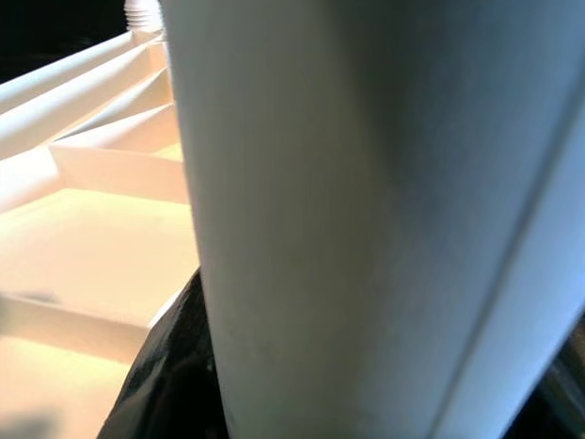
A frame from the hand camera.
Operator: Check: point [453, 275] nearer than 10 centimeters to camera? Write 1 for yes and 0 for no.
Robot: 1
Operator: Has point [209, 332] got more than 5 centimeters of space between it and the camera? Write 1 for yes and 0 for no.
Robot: 1
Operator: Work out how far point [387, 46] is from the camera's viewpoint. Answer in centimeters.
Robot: 3.7 centimeters.
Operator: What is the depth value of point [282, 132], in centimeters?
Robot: 4.4 centimeters.
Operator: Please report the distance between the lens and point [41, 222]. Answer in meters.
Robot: Roughly 0.241 meters from the viewpoint.
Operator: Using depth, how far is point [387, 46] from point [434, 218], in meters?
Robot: Estimated: 0.020 meters.
